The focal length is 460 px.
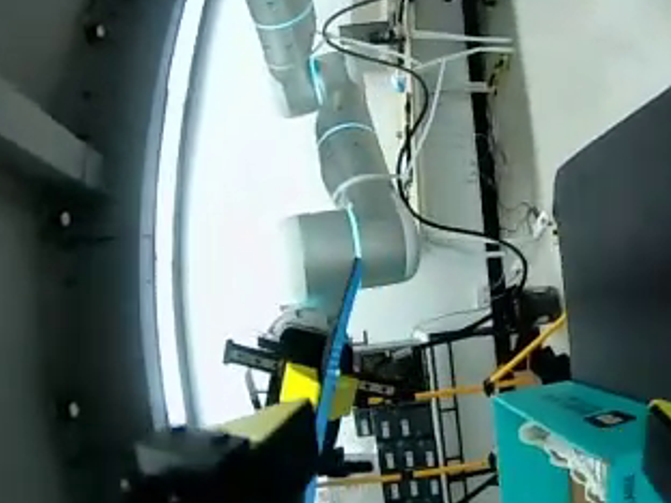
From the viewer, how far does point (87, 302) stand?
10.012ft

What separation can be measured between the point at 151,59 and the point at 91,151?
86.2 cm

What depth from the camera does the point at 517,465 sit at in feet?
2.352

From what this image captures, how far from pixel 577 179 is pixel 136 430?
3353mm

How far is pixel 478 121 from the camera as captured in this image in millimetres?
3396

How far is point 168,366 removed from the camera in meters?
2.988

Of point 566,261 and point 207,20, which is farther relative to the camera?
point 207,20

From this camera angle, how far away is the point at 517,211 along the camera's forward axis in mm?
2910

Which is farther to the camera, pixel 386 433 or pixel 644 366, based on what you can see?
pixel 386 433

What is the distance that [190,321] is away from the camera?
128.69 inches

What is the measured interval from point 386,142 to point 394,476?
2351 mm

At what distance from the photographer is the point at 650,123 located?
455 millimetres

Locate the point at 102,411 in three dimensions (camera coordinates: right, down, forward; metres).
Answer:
(-1.866, 1.154, 2.975)

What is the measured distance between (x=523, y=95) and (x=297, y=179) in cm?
171.0

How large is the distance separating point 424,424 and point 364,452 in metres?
0.450

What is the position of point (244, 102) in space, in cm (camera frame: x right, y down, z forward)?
(-78.1, -115.7, 344.5)

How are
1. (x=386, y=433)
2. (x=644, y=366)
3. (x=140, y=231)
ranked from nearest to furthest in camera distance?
(x=644, y=366) < (x=386, y=433) < (x=140, y=231)

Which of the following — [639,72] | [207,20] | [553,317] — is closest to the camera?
[639,72]

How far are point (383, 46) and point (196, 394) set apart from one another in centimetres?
304.3

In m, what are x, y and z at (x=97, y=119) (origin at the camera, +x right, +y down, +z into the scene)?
(-1.971, -0.991, 3.152)

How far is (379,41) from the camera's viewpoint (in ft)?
10.396

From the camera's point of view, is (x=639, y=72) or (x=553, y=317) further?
(x=553, y=317)

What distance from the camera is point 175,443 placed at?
0.274 feet
